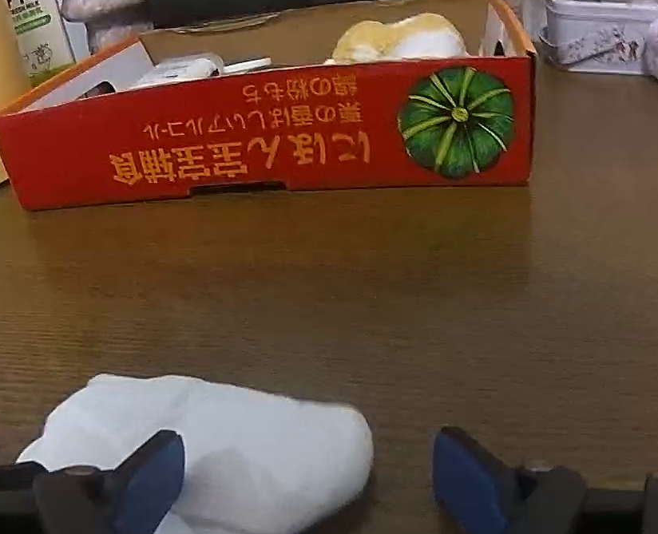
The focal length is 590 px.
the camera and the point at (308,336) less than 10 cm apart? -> no
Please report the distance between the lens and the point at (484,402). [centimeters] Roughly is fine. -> 18 cm from the camera.
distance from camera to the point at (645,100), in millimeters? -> It's roughly 393 mm from the lens.
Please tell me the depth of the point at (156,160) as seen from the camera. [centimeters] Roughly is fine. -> 32 cm.
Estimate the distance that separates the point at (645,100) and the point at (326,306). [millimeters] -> Close to 323 mm.
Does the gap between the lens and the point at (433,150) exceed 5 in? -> yes
